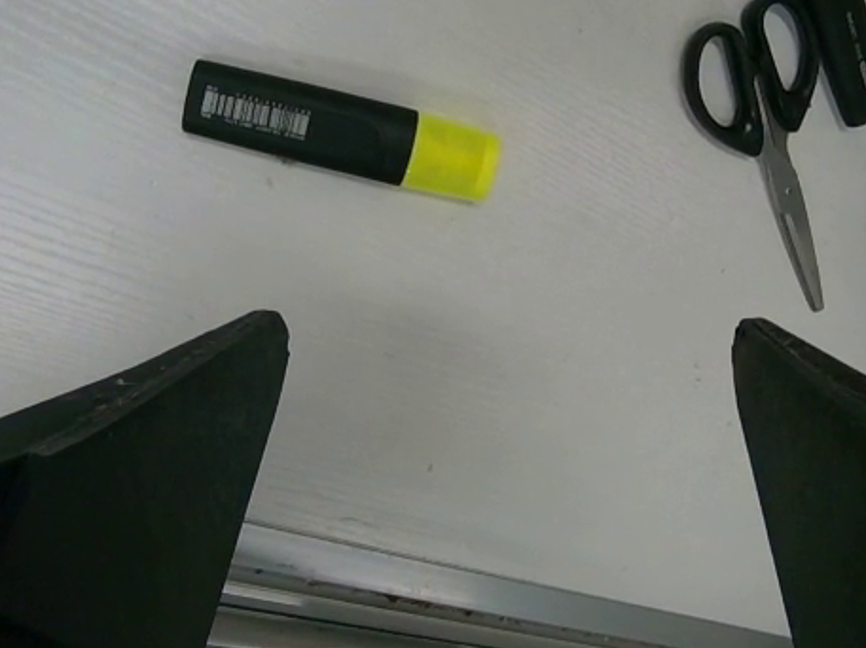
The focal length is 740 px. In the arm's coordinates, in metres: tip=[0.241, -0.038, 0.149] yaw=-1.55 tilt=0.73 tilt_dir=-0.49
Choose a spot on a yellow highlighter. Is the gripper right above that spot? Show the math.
Yellow highlighter: pixel (360, 137)
Where the gripper would land: (368, 199)
Gap right in the image ~ -0.004 m
Gap up in the image ~ 0.024 m
Image right, in the arm's axes = (cos(yaw), sin(yaw)) = (cos(-1.55), sin(-1.55)) = (0.021, -1.000)
Image up, in the arm's axes = (-sin(yaw), cos(yaw)) = (1.000, 0.021)
Move = gap right * image right + gap up * image up = -0.004 * (0.021, -1.000) + 0.024 * (1.000, 0.021) = (0.024, 0.005) m
Goal = tip + move = (0.241, -0.038) + (0.024, 0.005) = (0.265, -0.033) m
Distance to move = sqrt(0.024**2 + 0.005**2) = 0.025 m
Lined up (within 0.02 m)? 0.025 >= 0.02, so no
